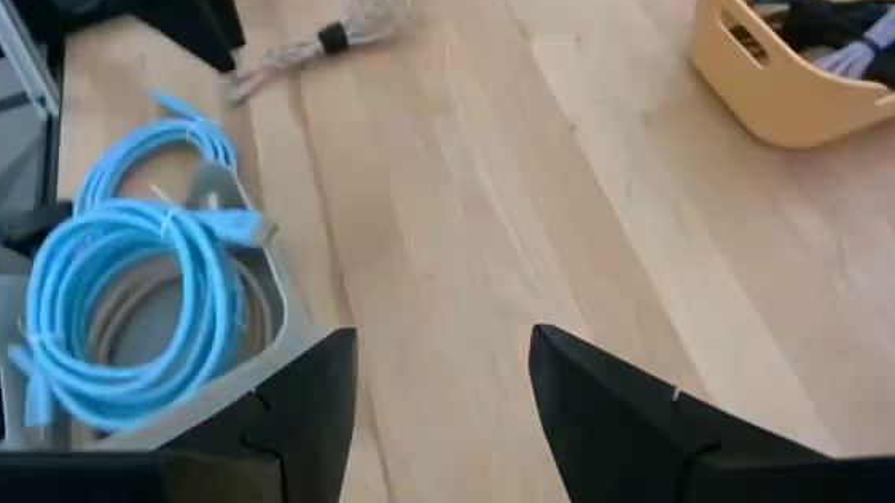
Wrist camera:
Q: After going 5 inches forward, am I still short of the yellow bin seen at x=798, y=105?
A: yes
Q: In the wrist camera, up or down from the end effector centerline, how far is the yellow bin?
A: 1.4 inches up
Q: Left or right: where is the yellow bin relative to the jaws?
A: right
